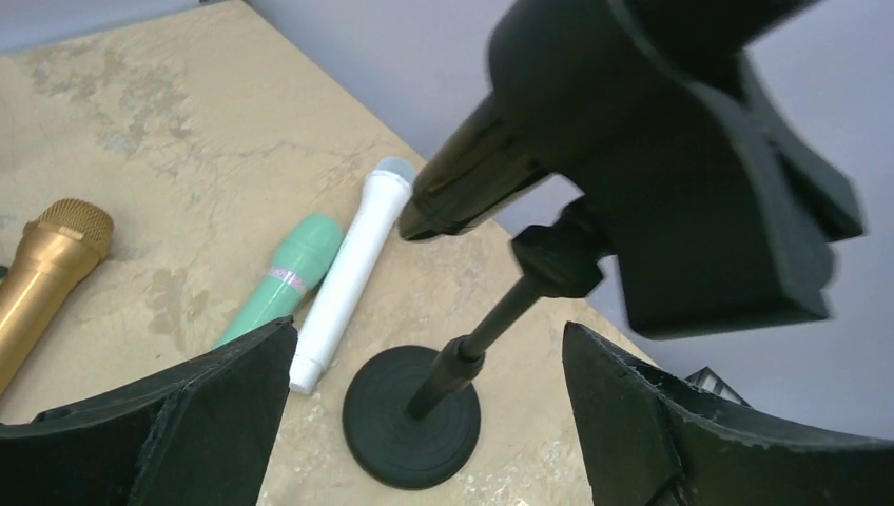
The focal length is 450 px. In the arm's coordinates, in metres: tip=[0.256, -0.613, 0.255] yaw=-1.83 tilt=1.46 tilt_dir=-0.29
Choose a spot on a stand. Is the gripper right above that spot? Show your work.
Stand: at (411, 413)
Spot straight below the gripper: (362, 462)
Offset right in the image ≈ 0.032 m
Offset up in the image ≈ 0.033 m
Image right, in the arm's axes = (cos(yaw), sin(yaw)) = (cos(-1.83), sin(-1.83)) = (-0.256, -0.967)
Image up, in the arm's axes = (-sin(yaw), cos(yaw)) = (0.967, -0.256)
Move = offset right × image right + offset up × image up = 0.032 × (-0.256, -0.967) + 0.033 × (0.967, -0.256) = (0.024, -0.039) m
New position = tip + move = (0.256, -0.613) + (0.024, -0.039) = (0.280, -0.652) m
Length of the move = √(0.024² + (-0.039)²) = 0.046 m
Lined up (within 0.02 m)? 0.046 ≥ 0.02, so no
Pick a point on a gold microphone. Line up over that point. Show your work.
Gold microphone: at (63, 247)
Spot straight below the gripper: (362, 462)
Offset right in the image ≈ -0.228 m
Offset up in the image ≈ 0.122 m
Image right, in the arm's axes = (cos(yaw), sin(yaw)) = (cos(-1.83), sin(-1.83)) = (-0.256, -0.967)
Image up, in the arm's axes = (-sin(yaw), cos(yaw)) = (0.967, -0.256)
Move = offset right × image right + offset up × image up = -0.228 × (-0.256, -0.967) + 0.122 × (0.967, -0.256) = (0.176, 0.189) m
New position = tip + move = (0.256, -0.613) + (0.176, 0.189) = (0.432, -0.424) m
Length of the move = √(0.176² + 0.189²) = 0.258 m
Lined up before moving (within 0.02 m)? 0.258 ≥ 0.02, so no
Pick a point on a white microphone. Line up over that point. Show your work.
White microphone: at (389, 179)
Spot straight below the gripper: (362, 462)
Offset right in the image ≈ -0.006 m (measured in the arm's xy plane; from this camera angle, the point appears right of the landing spot)
Offset up in the image ≈ 0.235 m
Image right, in the arm's axes = (cos(yaw), sin(yaw)) = (cos(-1.83), sin(-1.83)) = (-0.256, -0.967)
Image up, in the arm's axes = (-sin(yaw), cos(yaw)) = (0.967, -0.256)
Move = offset right × image right + offset up × image up = -0.006 × (-0.256, -0.967) + 0.235 × (0.967, -0.256) = (0.229, -0.054) m
New position = tip + move = (0.256, -0.613) + (0.229, -0.054) = (0.485, -0.667) m
Length of the move = √(0.229² + (-0.054)²) = 0.235 m
Lined up before moving (within 0.02 m)? 0.235 ≥ 0.02, so no
